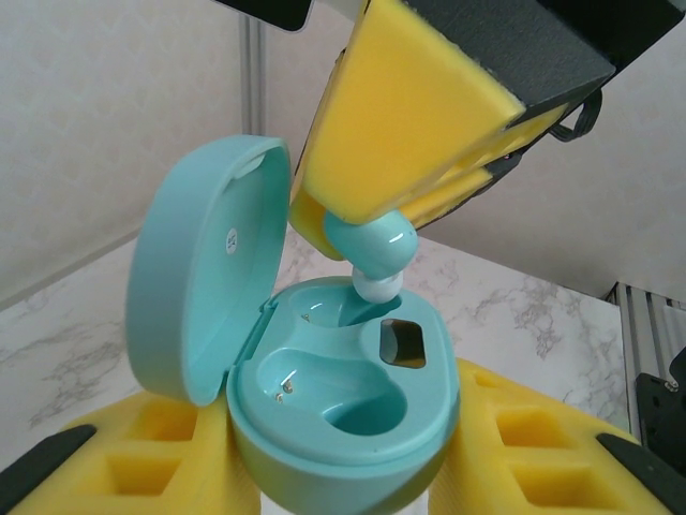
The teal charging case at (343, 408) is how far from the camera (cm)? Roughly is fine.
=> 7
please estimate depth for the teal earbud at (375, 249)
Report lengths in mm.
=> 84
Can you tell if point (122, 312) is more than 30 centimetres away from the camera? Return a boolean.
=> true
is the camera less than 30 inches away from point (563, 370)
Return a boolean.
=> true
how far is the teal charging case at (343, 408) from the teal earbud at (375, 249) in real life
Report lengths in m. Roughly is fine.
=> 0.03
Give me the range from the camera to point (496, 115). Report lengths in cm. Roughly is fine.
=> 7
